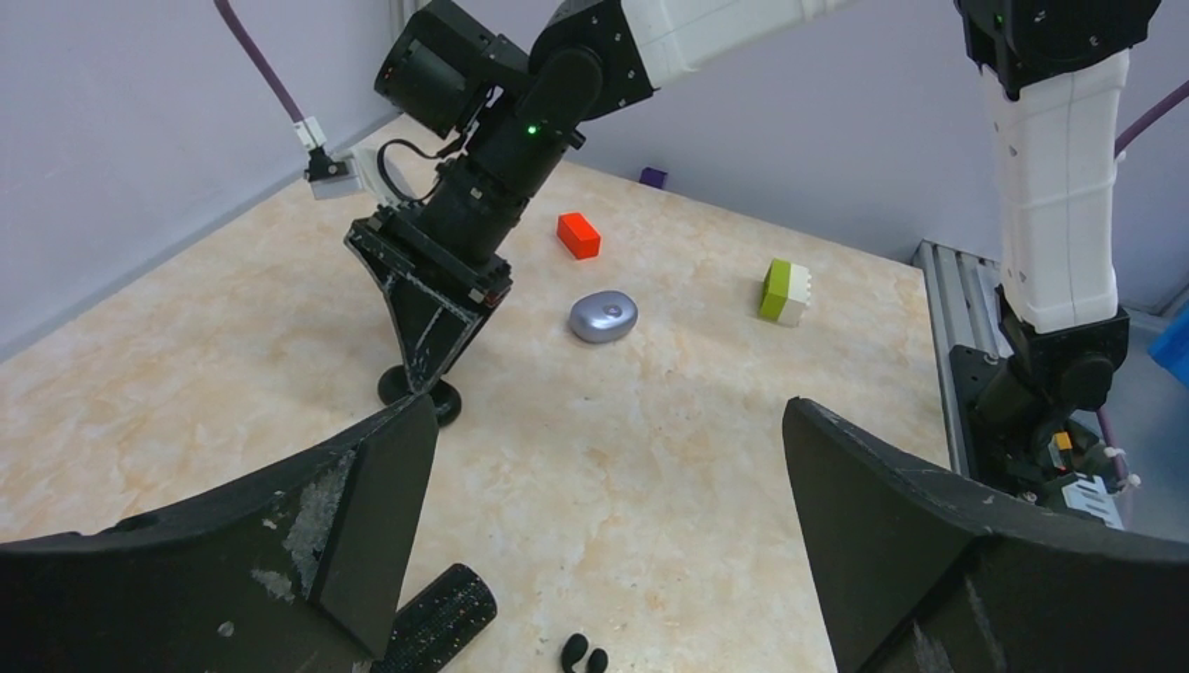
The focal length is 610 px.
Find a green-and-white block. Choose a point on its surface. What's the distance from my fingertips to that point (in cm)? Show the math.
Where the fingertips would meet: at (604, 415), depth ~ 14.9 cm
Green-and-white block: at (785, 283), depth ~ 60.9 cm
Forward = object depth - fingertip depth = 60.9 - 14.9 = 46.0 cm
Right of the fingertips ~ 18.3 cm
Down from the fingertips ~ -7.2 cm
Straight-line distance = sqrt(forward**2 + right**2 + down**2) = sqrt(46.0**2 + 18.3**2 + (-7.2)**2) = 50.0 cm
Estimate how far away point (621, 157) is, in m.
0.841
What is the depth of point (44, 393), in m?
0.422
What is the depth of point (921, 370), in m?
0.592
